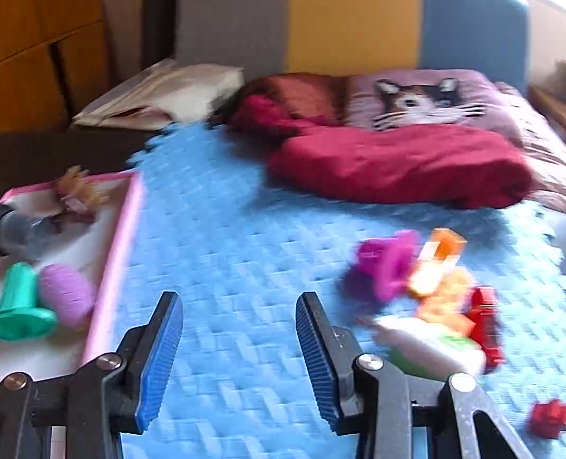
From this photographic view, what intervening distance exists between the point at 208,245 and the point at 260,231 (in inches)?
1.97

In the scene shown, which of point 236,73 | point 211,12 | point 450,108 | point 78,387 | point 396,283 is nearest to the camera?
point 78,387

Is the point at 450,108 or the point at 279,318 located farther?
the point at 450,108

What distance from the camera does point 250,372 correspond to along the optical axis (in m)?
0.205

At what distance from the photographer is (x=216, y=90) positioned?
67.6cm

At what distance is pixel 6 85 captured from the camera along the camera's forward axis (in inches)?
27.64

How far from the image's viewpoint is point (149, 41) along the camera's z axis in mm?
961

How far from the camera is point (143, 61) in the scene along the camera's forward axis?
101.6cm

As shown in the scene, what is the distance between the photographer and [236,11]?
0.811 m

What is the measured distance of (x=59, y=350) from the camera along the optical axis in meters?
0.193

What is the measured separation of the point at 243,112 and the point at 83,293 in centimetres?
34.0

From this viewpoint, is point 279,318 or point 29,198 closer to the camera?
point 279,318

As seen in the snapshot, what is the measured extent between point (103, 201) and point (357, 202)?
26.5 centimetres

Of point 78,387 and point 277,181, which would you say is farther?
point 277,181

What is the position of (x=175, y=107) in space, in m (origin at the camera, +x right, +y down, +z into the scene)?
(-0.205, -0.237, 0.570)

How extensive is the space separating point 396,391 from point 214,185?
316 mm

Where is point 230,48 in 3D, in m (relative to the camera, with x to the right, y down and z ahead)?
(-0.148, -0.556, 0.874)

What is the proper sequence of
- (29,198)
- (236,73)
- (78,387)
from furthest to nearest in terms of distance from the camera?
(236,73), (29,198), (78,387)

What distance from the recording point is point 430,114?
23.69 inches

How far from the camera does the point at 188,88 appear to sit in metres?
0.632

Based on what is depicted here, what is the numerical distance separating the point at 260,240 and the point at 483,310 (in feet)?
0.675

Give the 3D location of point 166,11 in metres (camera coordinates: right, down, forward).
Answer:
(-0.391, -0.779, 0.903)

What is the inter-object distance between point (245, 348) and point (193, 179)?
220 mm
